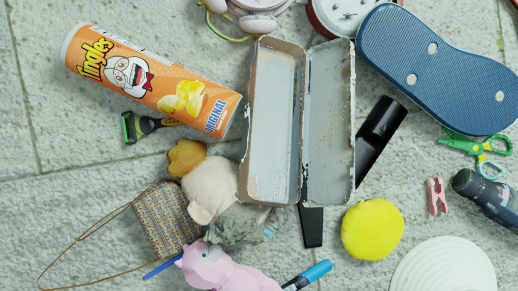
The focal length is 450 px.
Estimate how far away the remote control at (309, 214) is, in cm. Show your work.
Edges: (305, 177), (315, 247)
Physical size across the view ≈ 10.1 cm
Size in pixels = √((315 - 305)² + (247 - 177)²) = 71 px
Depth = focal length × physical size / size in pixels = 450 × 10.1 / 71 = 64.0 cm
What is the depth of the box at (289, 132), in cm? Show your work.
Edges: (279, 39), (279, 206)
Physical size across the view ≈ 20.6 cm
Size in pixels = 206 - 39 = 167 px
Depth = focal length × physical size / size in pixels = 450 × 20.6 / 167 = 55.5 cm
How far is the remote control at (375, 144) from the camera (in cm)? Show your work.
Edges: (405, 108), (355, 184)
Physical size across the view ≈ 13.1 cm
Size in pixels = √((405 - 355)² + (184 - 108)²) = 91 px
Depth = focal length × physical size / size in pixels = 450 × 13.1 / 91 = 64.8 cm
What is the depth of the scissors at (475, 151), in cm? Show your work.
Edges: (441, 126), (511, 152)
Physical size across the view ≈ 11.2 cm
Size in pixels = √((511 - 441)² + (152 - 126)²) = 75 px
Depth = focal length × physical size / size in pixels = 450 × 11.2 / 75 = 67.2 cm
